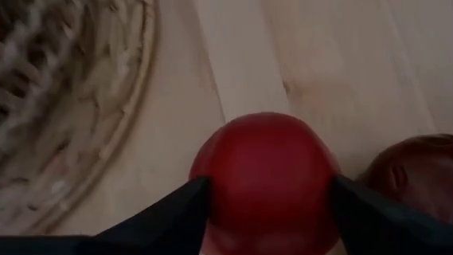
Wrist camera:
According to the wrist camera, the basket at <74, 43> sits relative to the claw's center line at 61mm up.
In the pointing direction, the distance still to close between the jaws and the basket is 72mm.
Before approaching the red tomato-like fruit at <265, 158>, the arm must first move 5mm left and 18mm up.
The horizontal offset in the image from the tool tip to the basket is 118mm left.
